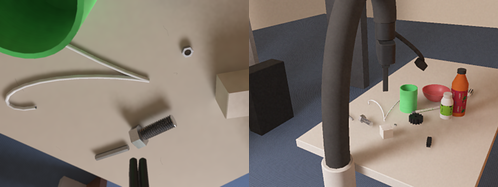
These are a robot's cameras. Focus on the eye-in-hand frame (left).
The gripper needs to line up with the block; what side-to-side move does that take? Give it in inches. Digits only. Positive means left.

-3.6

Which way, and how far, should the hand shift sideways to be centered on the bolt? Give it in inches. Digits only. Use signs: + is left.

-0.9

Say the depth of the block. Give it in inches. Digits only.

7.4

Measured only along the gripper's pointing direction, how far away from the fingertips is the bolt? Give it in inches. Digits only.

3.7

